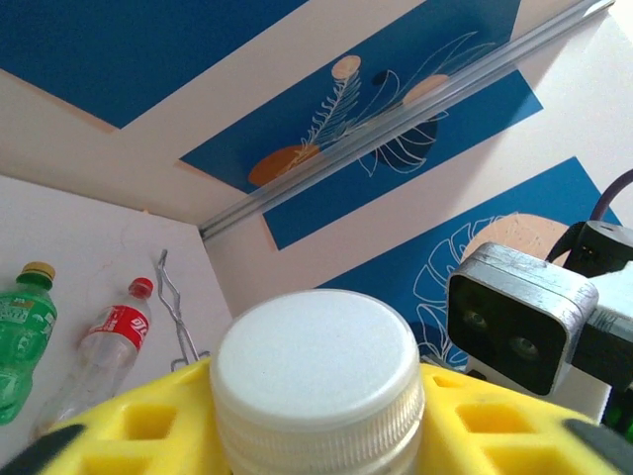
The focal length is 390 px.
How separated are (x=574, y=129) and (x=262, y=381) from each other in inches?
34.25

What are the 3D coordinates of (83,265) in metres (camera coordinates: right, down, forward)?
(-0.314, 0.039, 0.519)

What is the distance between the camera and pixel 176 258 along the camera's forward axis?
727mm

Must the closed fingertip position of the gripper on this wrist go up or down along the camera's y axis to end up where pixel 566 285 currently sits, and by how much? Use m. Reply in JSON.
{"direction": "up", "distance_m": 0.019}

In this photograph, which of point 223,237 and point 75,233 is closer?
point 75,233

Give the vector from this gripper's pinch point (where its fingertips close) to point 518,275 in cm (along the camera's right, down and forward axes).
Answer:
(6.6, -2.2, 3.6)

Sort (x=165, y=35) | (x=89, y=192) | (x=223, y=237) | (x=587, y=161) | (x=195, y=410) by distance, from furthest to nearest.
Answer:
(x=223, y=237) → (x=587, y=161) → (x=89, y=192) → (x=165, y=35) → (x=195, y=410)

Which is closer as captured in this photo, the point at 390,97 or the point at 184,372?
the point at 184,372

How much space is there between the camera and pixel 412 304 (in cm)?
78.4

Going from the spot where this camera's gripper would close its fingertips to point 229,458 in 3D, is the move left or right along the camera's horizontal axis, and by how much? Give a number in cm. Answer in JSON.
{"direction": "left", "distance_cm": 1.7}

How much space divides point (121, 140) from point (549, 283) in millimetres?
563

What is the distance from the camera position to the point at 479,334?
0.478ft

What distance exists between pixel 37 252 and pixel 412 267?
629 millimetres

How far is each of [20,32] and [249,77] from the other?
0.259 metres

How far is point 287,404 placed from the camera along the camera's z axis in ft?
0.204

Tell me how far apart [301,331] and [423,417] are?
0.030m

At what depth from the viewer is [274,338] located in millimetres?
76

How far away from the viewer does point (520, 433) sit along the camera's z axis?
60 millimetres

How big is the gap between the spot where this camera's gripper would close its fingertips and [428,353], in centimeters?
72.9

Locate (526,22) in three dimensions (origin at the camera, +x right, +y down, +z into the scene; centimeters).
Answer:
(39.8, -40.8, 73.1)

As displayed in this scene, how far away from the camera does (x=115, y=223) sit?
24.44 inches

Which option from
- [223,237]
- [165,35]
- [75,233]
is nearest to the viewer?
[165,35]

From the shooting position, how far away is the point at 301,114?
26.68 inches

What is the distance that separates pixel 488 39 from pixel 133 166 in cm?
67.5

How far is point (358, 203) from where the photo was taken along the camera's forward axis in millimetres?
843

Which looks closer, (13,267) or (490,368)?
(490,368)

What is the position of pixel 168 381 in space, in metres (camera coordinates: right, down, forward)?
(-0.031, 0.030, 0.080)
